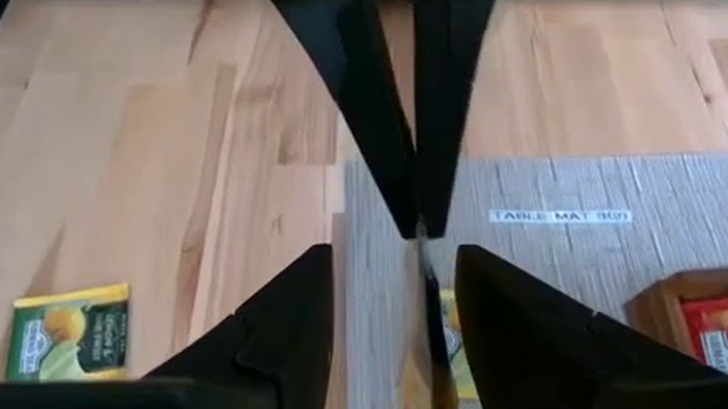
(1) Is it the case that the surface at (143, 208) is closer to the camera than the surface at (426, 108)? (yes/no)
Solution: no
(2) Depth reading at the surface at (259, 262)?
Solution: 15 inches or so.
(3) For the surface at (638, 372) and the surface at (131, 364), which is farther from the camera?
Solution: The surface at (131, 364) is the farther one.
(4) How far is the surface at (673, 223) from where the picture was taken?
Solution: It's 15 inches away.
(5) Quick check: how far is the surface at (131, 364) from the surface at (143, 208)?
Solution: Roughly 4 inches in a straight line.
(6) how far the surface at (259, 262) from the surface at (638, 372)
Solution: Close to 13 inches.
